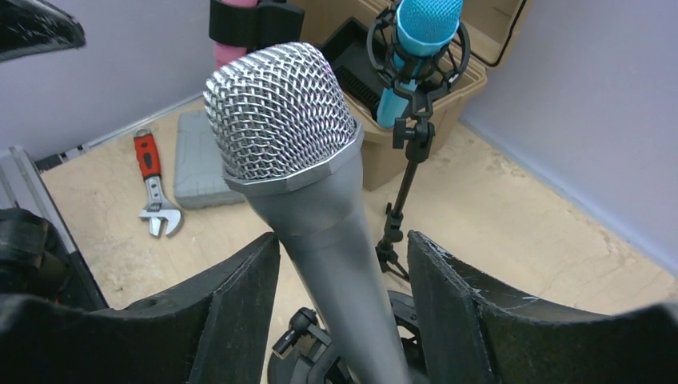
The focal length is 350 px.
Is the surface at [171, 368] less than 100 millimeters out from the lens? Yes.
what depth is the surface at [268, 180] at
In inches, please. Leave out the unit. 4.1
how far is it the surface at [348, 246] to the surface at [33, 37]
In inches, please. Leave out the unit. 6.8
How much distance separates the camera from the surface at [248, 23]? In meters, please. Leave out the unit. 0.341
